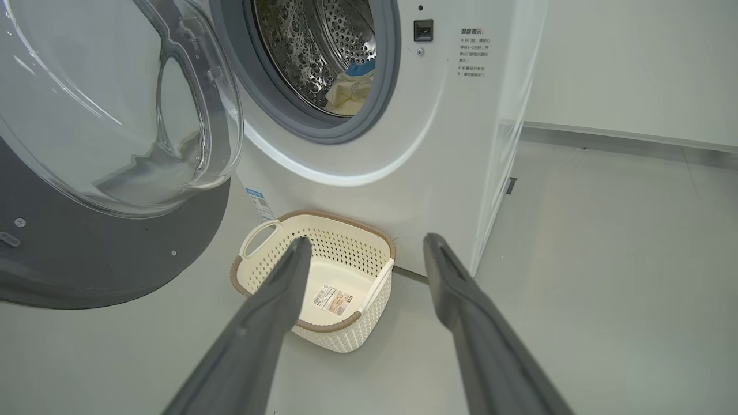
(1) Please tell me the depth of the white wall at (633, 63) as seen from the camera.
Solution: Somewhere near 70.7 centimetres.
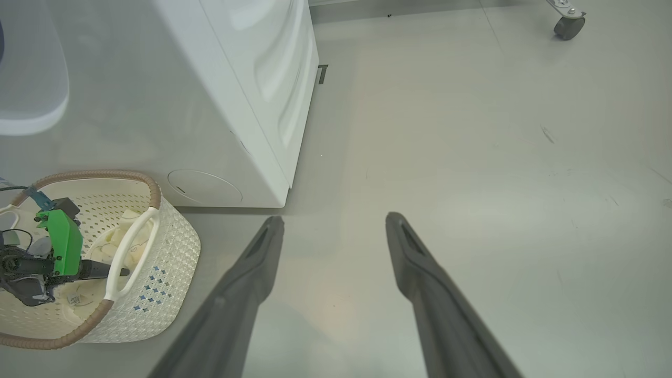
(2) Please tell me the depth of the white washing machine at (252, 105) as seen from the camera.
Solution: Somewhere near 31.7 centimetres.
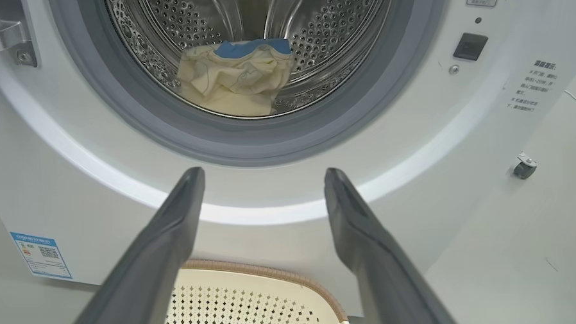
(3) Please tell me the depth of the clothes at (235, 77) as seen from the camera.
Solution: Somewhere near 43.1 centimetres.
